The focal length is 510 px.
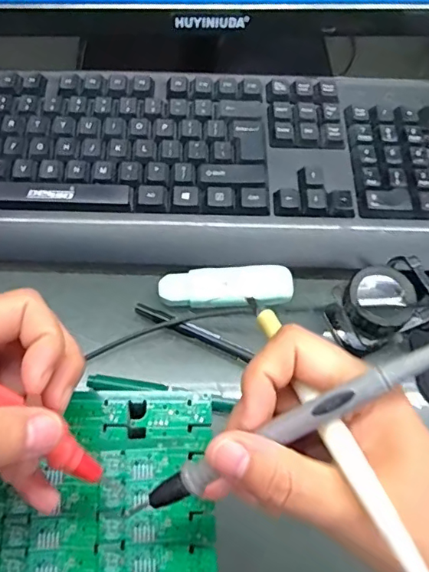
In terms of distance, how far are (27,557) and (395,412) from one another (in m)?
0.173

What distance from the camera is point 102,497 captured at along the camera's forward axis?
0.836 feet

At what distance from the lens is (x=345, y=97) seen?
1.288 ft

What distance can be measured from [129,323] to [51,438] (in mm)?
147

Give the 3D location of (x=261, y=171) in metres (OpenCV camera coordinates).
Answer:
(0.033, -0.086, 0.365)

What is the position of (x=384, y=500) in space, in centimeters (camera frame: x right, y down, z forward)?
(5.8, 7.2, 19.3)

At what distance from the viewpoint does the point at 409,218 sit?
0.369 metres

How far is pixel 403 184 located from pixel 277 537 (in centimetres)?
24.3

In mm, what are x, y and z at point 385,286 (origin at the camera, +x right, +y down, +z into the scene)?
(99, -3, 310)

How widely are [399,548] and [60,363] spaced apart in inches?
5.57

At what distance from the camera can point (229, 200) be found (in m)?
0.356

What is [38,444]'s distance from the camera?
0.198 meters

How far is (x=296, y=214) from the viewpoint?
362mm

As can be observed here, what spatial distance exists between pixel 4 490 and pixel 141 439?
68 millimetres

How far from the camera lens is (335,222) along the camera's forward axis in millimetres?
364

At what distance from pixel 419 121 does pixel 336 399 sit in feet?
0.910

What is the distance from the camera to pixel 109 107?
0.373 meters

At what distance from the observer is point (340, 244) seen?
1.186 ft
